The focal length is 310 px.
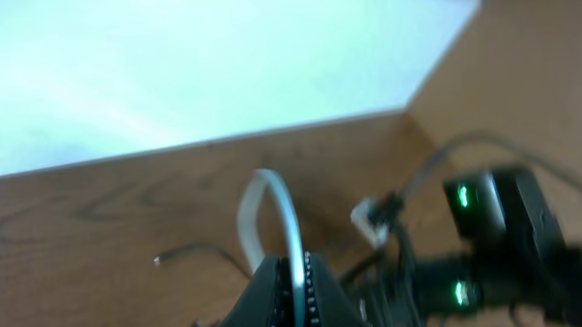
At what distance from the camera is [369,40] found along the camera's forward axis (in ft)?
2.231

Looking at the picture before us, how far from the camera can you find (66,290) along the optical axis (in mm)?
426

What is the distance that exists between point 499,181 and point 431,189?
1.921 ft

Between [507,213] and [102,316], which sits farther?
[102,316]

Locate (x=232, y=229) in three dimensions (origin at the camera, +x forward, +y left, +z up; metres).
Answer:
(0.558, 0.104, -0.116)

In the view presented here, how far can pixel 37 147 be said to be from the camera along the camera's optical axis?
48.6 centimetres

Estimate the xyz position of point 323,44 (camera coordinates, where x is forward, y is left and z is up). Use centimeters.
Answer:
(62.3, -6.5, 23.7)

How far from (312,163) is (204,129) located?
0.826 ft

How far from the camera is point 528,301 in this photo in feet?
0.801

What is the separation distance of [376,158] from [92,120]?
62.6cm

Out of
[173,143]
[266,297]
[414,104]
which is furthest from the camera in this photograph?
[414,104]

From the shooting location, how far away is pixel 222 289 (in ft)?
1.601

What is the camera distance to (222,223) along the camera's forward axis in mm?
562

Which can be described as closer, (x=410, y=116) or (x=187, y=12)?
(x=187, y=12)

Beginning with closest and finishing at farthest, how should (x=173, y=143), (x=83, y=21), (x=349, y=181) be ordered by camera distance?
(x=83, y=21)
(x=173, y=143)
(x=349, y=181)

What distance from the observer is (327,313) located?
0.061 m

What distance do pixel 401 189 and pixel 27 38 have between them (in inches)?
29.02

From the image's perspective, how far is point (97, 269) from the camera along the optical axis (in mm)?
453

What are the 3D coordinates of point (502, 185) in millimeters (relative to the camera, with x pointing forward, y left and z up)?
(247, -169, -18)

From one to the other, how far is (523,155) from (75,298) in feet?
3.100

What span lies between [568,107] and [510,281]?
63.4 cm

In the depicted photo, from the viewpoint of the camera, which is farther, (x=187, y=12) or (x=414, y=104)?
(x=414, y=104)

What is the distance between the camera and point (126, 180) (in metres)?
0.556
